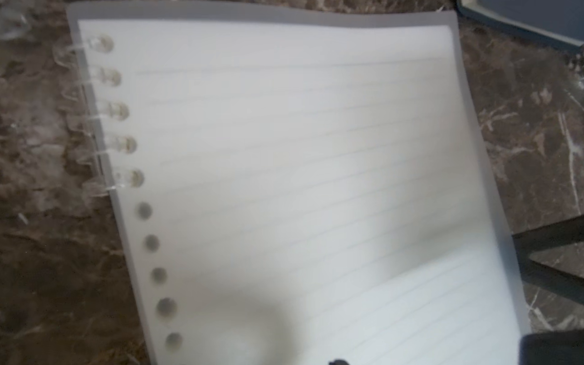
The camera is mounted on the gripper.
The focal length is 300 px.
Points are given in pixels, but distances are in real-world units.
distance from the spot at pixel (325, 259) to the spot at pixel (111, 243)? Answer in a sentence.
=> The distance from the spot at pixel (325, 259) to the spot at pixel (111, 243) is 3.0 inches.
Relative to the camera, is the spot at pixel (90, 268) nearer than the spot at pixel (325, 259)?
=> yes
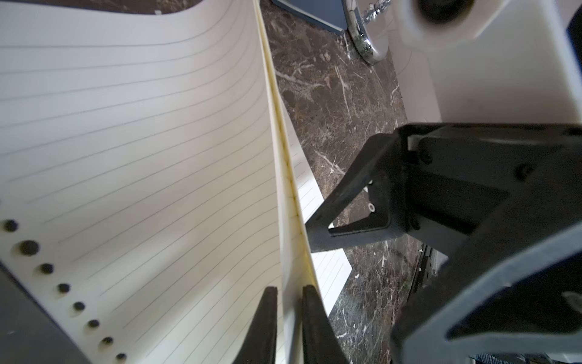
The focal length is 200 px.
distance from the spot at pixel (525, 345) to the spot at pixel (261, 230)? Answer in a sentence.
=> The distance from the spot at pixel (525, 345) to the spot at pixel (261, 230) is 5.4 inches.
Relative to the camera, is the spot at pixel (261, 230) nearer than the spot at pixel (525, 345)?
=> no
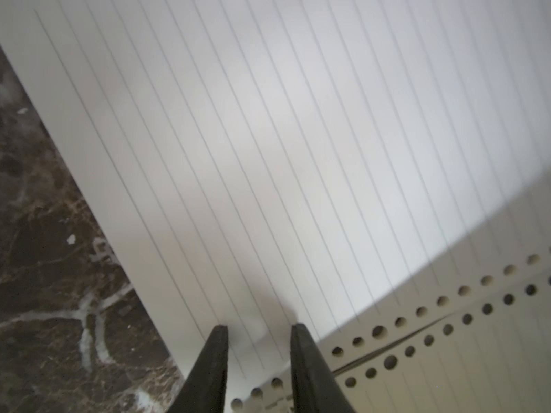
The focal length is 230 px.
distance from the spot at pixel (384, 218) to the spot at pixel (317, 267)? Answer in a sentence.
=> The distance from the spot at pixel (384, 218) to the spot at pixel (317, 267) is 1.3 inches.
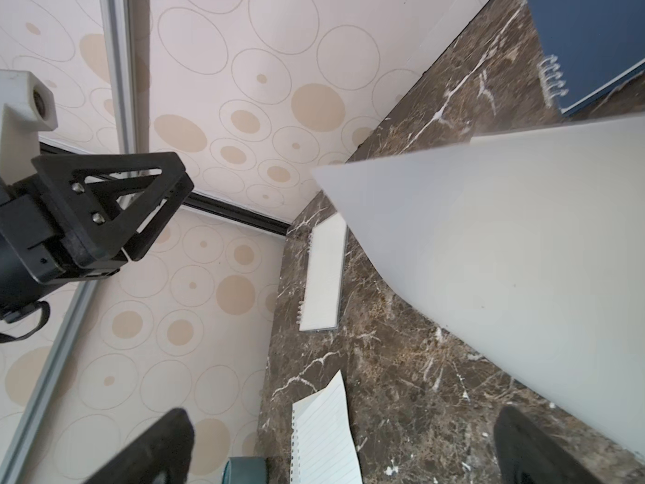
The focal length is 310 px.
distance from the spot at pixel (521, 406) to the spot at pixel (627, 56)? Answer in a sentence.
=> The distance from the spot at pixel (521, 406) to the spot at pixel (627, 56) is 9.7 inches.
